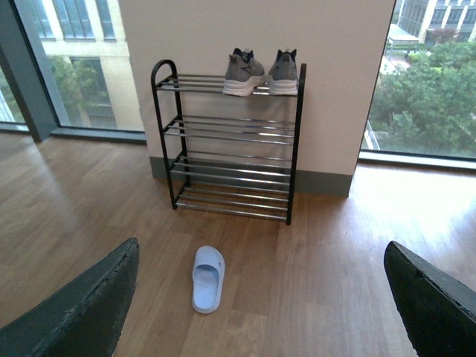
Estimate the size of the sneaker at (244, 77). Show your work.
True size ≈ 13.0 cm
Opposite edges: (242, 96), (249, 51)
Size in pixels = √((249 − 242)² + (96 − 51)²) = 46 px
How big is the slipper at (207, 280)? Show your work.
True size ≈ 19.7 cm
Opposite edges: (207, 313), (209, 246)
Size in pixels = √((209 − 207)² + (313 − 246)²) = 67 px
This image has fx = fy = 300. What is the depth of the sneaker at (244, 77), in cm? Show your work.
Depth = focal length × true size ÷ size in pixels = 300 × 13.0 ÷ 46 = 84.8 cm
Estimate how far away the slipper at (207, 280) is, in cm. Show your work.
Depth = focal length × true size ÷ size in pixels = 300 × 19.7 ÷ 67 = 88.2 cm
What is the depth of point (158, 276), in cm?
92.2
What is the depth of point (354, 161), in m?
1.167
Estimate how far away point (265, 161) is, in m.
1.279
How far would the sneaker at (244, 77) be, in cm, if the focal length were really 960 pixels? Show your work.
Depth = focal length × true size ÷ size in pixels = 960 × 13.0 ÷ 46 = 271.3 cm
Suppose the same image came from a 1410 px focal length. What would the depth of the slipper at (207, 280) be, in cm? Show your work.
Depth = focal length × true size ÷ size in pixels = 1410 × 19.7 ÷ 67 = 414.6 cm
